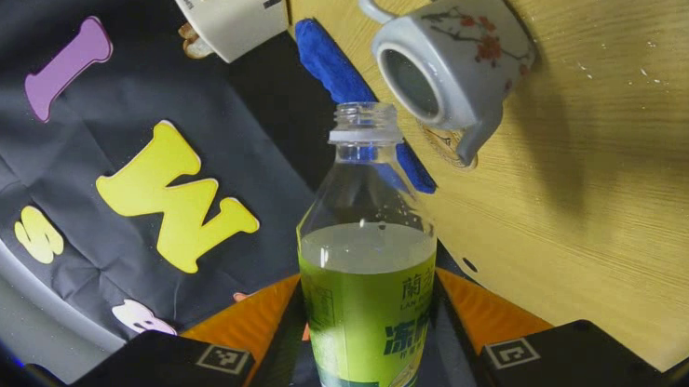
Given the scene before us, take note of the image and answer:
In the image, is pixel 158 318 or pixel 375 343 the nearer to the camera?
pixel 375 343

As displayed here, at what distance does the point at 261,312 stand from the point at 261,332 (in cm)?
1.4

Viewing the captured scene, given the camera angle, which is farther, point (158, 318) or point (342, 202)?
point (158, 318)

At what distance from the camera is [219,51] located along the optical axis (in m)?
0.381

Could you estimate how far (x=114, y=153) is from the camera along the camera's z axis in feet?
1.626

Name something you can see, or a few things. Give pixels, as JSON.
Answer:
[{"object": "round coaster", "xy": [447, 144]}, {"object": "clear water bottle", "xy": [368, 278]}, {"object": "white teapot", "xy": [462, 60]}]

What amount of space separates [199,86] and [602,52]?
0.597 metres

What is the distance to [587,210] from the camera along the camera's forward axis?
16.9 centimetres

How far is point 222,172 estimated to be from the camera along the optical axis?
1.841 ft

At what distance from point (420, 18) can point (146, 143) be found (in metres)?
0.607

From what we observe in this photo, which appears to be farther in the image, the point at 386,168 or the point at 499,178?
the point at 499,178

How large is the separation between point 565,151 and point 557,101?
0.146ft

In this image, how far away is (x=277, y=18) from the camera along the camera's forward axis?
0.370 m

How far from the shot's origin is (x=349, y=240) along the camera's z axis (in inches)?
3.76

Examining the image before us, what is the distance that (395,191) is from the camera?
0.099 m

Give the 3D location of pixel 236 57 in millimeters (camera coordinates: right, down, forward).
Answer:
(-191, -258, 433)

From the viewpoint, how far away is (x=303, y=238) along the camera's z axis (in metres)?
0.105

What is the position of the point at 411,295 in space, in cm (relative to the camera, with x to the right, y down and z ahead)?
(2.3, 4.2, 9.9)
